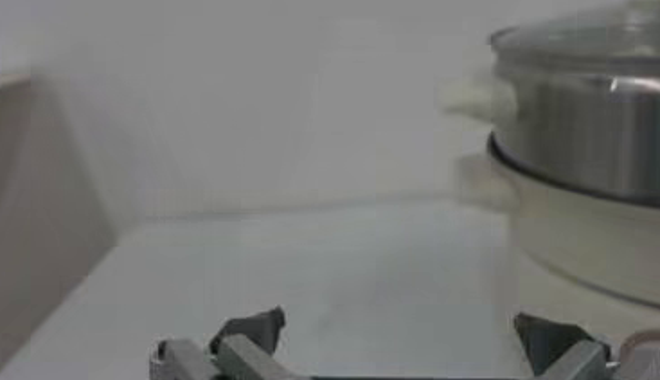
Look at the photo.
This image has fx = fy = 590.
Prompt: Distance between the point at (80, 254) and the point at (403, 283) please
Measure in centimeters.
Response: roughly 46.6 centimeters

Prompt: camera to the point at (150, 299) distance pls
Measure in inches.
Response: roughly 22.9 inches

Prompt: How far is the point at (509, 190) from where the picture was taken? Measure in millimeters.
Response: roughly 369 millimeters

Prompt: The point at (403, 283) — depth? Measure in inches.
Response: roughly 21.6 inches

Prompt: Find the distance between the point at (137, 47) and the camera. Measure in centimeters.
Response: roughly 70.8 centimeters

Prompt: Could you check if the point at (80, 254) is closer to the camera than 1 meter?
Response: yes

